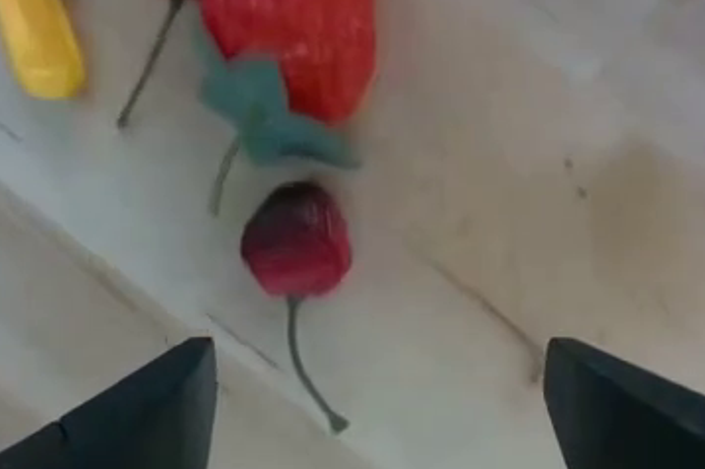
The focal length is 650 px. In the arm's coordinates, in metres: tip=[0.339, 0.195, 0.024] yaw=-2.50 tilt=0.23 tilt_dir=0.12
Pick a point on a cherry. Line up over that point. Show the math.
Cherry: at (296, 241)
Spot straight below the gripper: (414, 309)
Error right in the picture ~ -0.021 m
Error up in the picture ~ 0.018 m
Picture right, in the arm's axes = (cos(yaw), sin(yaw)) = (cos(-2.50), sin(-2.50)) = (-0.801, -0.598)
Picture up, in the arm's axes = (-sin(yaw), cos(yaw)) = (0.598, -0.801)
Move = error right * picture right + error up * picture up = -0.021 * (-0.801, -0.598) + 0.018 * (0.598, -0.801) = (0.028, -0.002) m
Goal = tip + move = (0.339, 0.195) + (0.028, -0.002) = (0.367, 0.193) m
Distance to move = sqrt(0.028**2 + (-0.002)**2) = 0.028 m
Lined up to begin with (within 0.02 m)? 0.028 >= 0.02, so no
